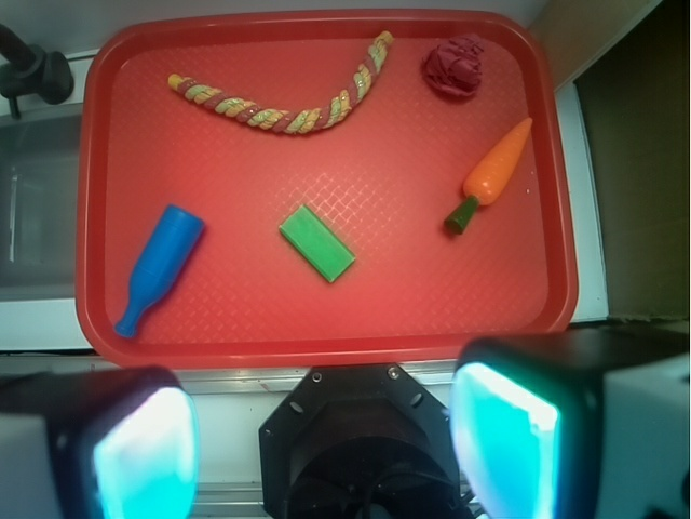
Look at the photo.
the bottle camera range: 0.268m.
viewer distance to the spot at pixel (287, 176): 0.298m.
